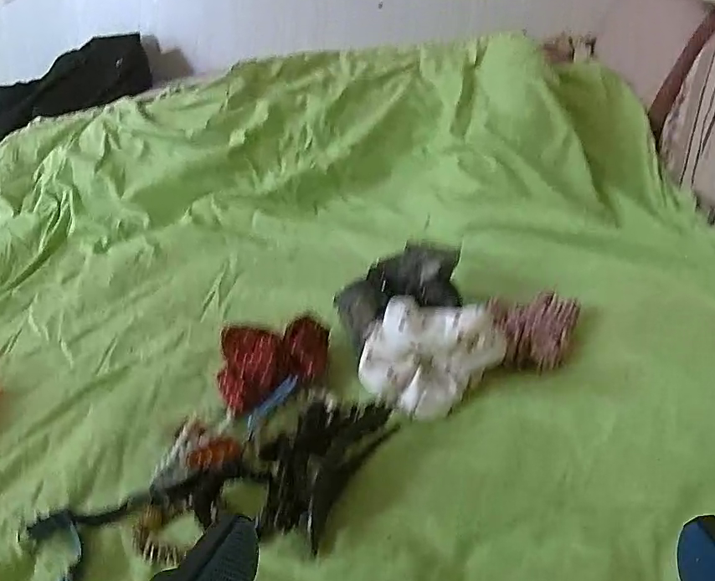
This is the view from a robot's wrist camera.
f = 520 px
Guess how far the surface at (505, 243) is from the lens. 18.8 in.
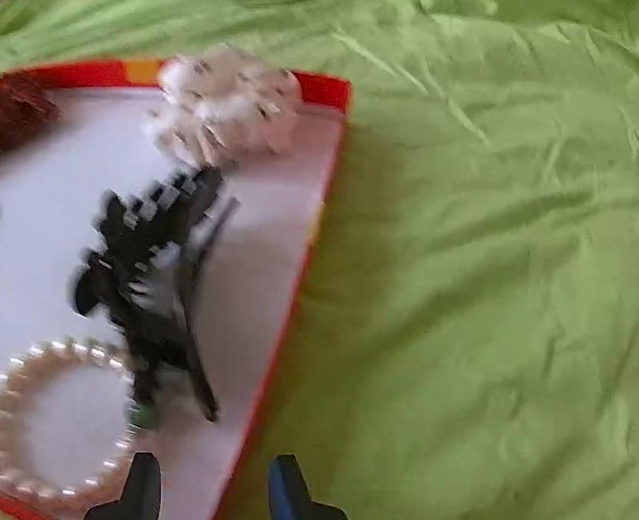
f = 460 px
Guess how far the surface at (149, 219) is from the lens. 6.3 in.
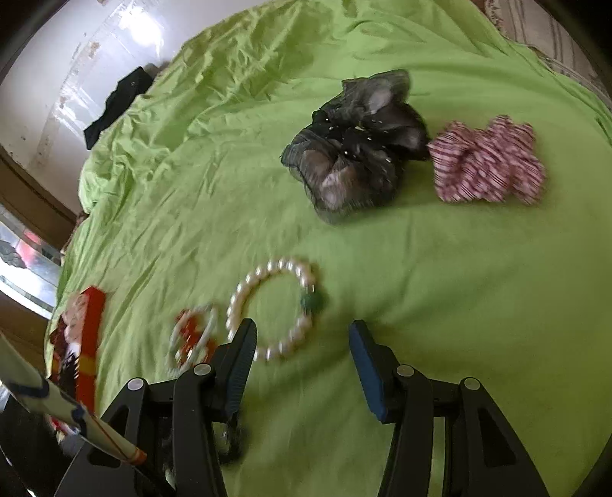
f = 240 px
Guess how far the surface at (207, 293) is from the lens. 6.9 in.
